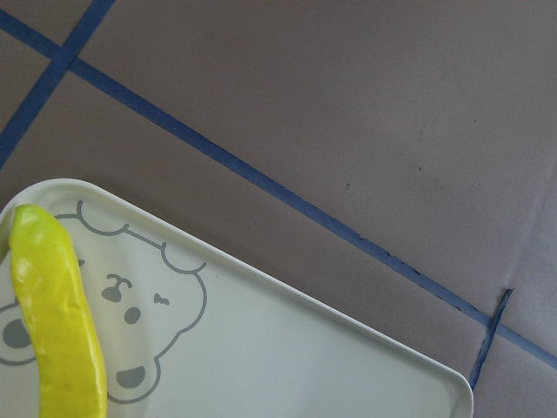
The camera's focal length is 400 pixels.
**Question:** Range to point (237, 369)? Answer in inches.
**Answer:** around 10.8 in

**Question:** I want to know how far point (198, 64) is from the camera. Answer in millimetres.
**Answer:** around 269 mm

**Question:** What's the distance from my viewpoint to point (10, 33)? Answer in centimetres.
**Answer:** around 22.8 cm

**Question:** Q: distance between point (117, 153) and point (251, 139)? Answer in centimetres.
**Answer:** around 8.7 cm

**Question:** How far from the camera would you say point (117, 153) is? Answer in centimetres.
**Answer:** around 24.9 cm

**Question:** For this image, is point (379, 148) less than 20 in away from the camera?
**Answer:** yes

